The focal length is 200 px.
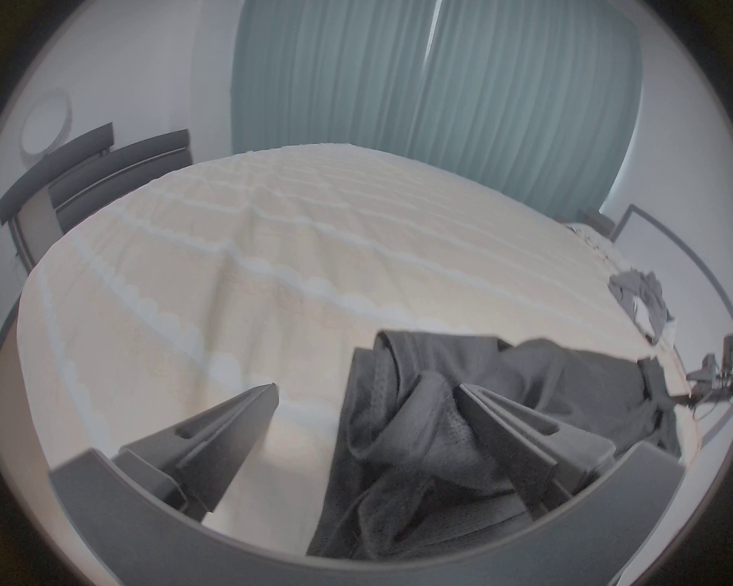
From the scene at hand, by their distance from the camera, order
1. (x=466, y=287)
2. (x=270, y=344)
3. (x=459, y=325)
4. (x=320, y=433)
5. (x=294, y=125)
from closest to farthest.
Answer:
(x=320, y=433) < (x=270, y=344) < (x=459, y=325) < (x=466, y=287) < (x=294, y=125)

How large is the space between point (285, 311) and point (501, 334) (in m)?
0.165

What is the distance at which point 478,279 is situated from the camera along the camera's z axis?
7.49 inches

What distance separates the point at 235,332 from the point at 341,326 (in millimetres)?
63

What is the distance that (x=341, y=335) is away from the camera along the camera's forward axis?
0.376 ft

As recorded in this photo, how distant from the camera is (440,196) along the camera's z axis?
15.90 inches

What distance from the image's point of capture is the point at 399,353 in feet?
0.338

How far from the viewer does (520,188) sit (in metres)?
1.116

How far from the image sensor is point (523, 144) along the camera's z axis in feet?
3.015

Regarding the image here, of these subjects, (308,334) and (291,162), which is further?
(291,162)

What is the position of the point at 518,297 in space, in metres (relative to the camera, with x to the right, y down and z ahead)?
(0.168, 0.005, 0.185)

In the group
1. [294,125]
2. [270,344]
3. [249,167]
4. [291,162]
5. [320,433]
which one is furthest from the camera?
[294,125]

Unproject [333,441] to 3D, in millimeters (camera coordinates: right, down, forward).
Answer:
(-14, 66, 76)

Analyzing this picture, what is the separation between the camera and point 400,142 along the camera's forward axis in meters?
1.184

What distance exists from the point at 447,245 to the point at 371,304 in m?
0.147

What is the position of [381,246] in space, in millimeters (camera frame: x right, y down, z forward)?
(16, -47, 193)

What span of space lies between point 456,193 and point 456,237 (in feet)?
1.075

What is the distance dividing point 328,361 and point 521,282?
247 millimetres

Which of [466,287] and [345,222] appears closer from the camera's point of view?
[466,287]

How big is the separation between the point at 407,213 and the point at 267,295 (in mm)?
232

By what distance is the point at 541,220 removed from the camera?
27.12 inches

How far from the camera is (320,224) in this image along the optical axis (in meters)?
0.202

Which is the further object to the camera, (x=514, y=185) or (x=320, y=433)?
(x=514, y=185)
